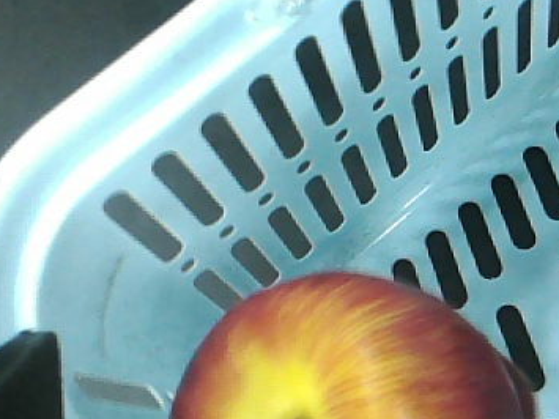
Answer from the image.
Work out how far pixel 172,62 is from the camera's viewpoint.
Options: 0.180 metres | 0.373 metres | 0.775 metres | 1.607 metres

0.180 metres

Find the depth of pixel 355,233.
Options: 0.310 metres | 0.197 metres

0.310 metres

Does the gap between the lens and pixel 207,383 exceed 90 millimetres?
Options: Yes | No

Yes

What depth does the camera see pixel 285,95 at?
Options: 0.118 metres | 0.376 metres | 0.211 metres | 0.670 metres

0.211 metres

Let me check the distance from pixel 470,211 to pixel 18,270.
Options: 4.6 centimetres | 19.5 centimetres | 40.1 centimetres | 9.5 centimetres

19.5 centimetres

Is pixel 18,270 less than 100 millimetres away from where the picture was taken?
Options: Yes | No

No

